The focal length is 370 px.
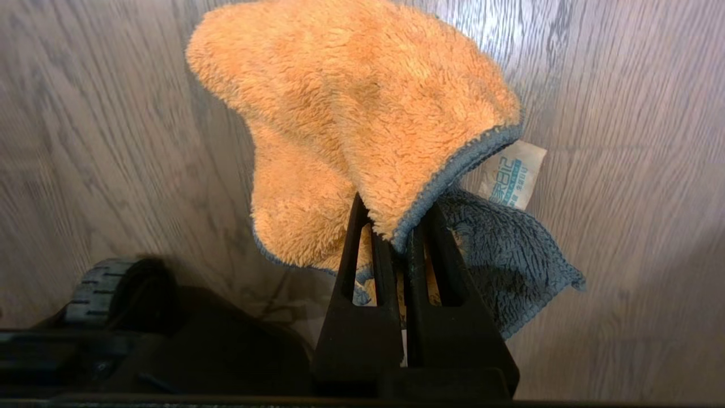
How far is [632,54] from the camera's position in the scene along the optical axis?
0.385 metres

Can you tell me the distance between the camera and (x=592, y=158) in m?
0.430

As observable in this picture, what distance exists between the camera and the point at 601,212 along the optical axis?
1.505 ft

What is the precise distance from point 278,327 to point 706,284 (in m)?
0.621

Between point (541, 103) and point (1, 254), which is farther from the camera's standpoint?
point (1, 254)

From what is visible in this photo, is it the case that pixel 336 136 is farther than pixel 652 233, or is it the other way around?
pixel 652 233

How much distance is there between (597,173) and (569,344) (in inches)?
10.86

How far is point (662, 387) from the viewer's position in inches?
23.46

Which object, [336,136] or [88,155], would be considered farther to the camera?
[88,155]

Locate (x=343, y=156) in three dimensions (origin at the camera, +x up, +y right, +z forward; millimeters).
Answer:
(17, -7, 124)

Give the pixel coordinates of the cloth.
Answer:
(363,125)

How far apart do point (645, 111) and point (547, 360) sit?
1.255 ft

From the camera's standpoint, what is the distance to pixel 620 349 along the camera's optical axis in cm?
55.7

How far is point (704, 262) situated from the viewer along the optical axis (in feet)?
1.607

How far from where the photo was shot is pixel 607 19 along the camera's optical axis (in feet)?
1.221

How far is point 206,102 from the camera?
0.437 m

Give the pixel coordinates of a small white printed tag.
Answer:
(512, 173)

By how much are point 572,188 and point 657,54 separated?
163 millimetres

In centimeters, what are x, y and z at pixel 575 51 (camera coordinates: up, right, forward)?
(16.5, 22.4, 38.4)
